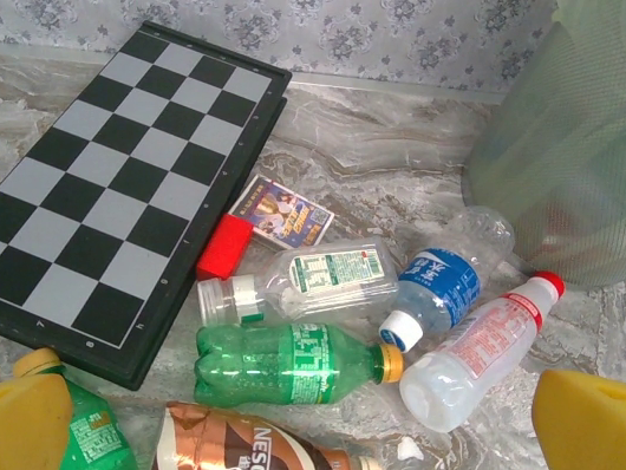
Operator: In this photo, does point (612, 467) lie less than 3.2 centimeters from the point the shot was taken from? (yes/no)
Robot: no
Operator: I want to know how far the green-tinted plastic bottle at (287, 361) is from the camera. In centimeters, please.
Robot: approx. 33.4 centimeters
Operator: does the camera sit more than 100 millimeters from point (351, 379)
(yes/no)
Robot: yes
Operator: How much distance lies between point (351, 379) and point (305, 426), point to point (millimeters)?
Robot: approx. 61 millimeters
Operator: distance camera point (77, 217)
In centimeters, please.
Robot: approx. 37.7 centimeters
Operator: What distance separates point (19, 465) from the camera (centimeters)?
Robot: approx. 7.7 centimeters
